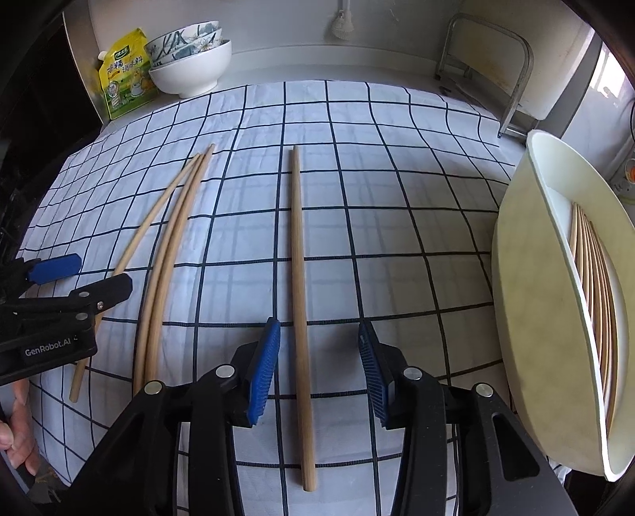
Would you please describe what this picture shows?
Black robotic grippers with blue tips reach over a white cloth with a dark grid pattern, where wooden chopsticks lie near a cream container, with bowls and a yellow packet in the background.

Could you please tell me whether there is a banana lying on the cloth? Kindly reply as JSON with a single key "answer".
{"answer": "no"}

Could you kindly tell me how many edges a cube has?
12 edges

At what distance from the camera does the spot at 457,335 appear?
12.4cm.

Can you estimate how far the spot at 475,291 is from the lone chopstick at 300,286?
11.3cm.

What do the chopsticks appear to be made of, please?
Wood or bamboo

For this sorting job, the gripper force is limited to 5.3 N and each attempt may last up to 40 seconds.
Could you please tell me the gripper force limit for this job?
5.3 N

